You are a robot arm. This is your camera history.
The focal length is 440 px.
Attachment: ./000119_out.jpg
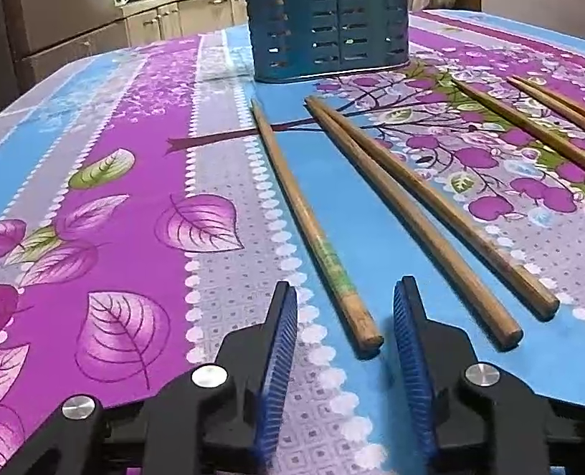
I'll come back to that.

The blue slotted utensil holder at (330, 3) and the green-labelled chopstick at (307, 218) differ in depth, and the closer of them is the green-labelled chopstick.
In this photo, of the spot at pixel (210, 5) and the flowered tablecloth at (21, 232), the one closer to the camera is the flowered tablecloth at (21, 232).
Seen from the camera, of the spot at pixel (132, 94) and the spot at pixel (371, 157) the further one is the spot at pixel (132, 94).
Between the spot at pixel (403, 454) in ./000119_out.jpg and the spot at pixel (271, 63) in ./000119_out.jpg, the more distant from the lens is the spot at pixel (271, 63) in ./000119_out.jpg.
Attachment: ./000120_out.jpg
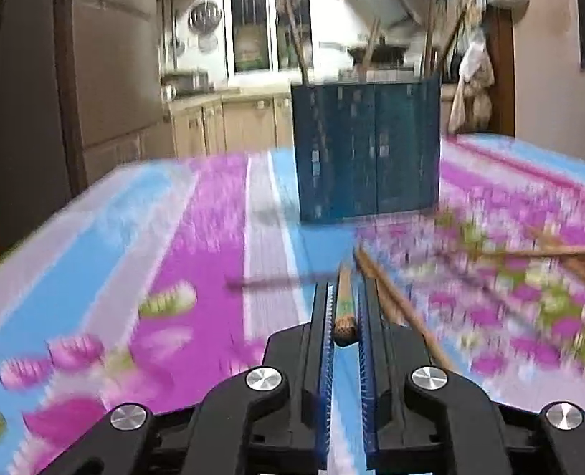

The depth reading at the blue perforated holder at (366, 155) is 40.2cm.
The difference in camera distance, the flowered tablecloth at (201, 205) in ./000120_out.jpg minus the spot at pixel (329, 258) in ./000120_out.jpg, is 16.7cm.
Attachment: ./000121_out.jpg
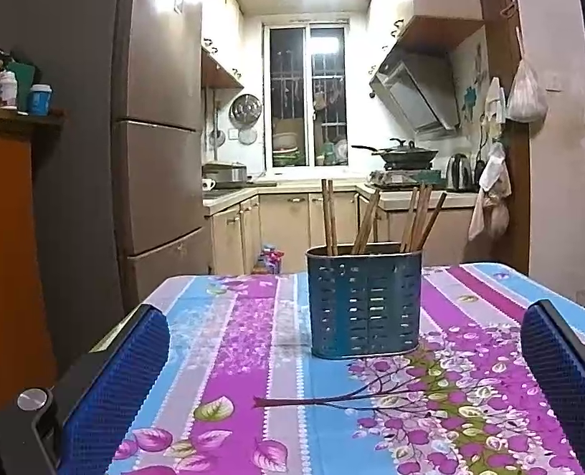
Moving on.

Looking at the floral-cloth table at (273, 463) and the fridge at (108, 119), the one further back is the fridge.
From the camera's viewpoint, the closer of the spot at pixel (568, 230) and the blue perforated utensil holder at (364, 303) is the blue perforated utensil holder at (364, 303).
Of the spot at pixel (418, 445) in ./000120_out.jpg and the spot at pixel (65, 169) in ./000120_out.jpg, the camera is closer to the spot at pixel (418, 445) in ./000120_out.jpg.
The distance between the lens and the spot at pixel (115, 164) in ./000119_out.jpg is 25.3cm.
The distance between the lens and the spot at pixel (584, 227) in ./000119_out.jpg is 14.9cm.
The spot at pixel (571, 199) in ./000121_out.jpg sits 163.1cm from the camera.
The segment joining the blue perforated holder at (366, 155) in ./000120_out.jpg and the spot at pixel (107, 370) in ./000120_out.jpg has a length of 28.9cm.
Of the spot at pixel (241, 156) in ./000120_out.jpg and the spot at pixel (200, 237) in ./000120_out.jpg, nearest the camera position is the spot at pixel (200, 237) in ./000120_out.jpg.
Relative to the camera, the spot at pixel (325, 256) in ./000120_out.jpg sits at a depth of 36.1cm.
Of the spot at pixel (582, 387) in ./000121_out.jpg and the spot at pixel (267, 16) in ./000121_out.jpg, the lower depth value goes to the spot at pixel (582, 387) in ./000121_out.jpg.
